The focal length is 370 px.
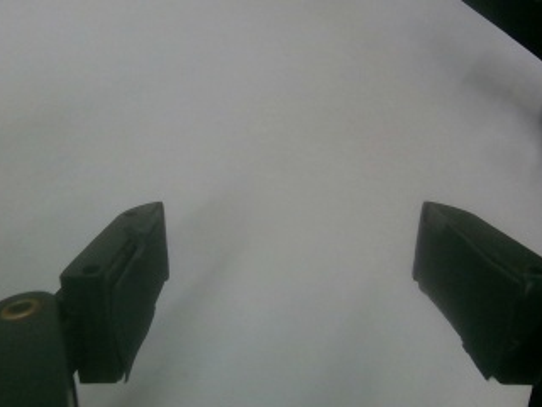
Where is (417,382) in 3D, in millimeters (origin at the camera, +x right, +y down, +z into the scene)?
(71, 86, 180)

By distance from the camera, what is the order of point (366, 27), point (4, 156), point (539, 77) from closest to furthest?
point (4, 156)
point (366, 27)
point (539, 77)

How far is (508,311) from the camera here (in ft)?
0.220

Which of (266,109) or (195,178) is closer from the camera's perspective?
(195,178)

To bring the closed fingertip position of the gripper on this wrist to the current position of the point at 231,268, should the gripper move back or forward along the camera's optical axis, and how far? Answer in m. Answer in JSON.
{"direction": "forward", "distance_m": 0.055}

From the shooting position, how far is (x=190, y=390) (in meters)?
0.137

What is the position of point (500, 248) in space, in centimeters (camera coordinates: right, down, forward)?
(4.6, 0.9, 7.5)

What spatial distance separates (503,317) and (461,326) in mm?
13

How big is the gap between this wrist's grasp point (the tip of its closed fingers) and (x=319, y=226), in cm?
9.2

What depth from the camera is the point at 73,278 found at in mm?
64

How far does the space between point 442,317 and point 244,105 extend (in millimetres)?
168

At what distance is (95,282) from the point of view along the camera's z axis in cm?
6.4

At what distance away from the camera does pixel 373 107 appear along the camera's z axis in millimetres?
285

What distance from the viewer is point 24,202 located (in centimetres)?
14.7

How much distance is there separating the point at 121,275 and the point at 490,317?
7.1cm

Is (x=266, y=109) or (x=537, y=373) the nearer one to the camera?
(x=537, y=373)

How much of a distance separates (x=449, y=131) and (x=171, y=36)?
23.2 cm

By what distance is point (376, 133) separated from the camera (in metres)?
0.270

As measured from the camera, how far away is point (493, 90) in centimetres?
38.7

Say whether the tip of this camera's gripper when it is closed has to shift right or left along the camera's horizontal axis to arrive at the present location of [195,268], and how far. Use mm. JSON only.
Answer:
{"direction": "left", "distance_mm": 38}

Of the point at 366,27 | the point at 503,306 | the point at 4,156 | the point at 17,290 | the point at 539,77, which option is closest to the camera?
the point at 503,306

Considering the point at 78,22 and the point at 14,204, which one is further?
the point at 78,22

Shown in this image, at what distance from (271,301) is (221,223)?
0.145 ft

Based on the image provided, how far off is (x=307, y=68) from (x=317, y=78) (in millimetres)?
11

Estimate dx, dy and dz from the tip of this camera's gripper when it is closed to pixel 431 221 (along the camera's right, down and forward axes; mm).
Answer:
(35, -3, -22)

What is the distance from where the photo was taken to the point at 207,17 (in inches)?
10.29

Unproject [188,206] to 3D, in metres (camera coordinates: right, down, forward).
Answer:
(-0.040, 0.001, 0.177)
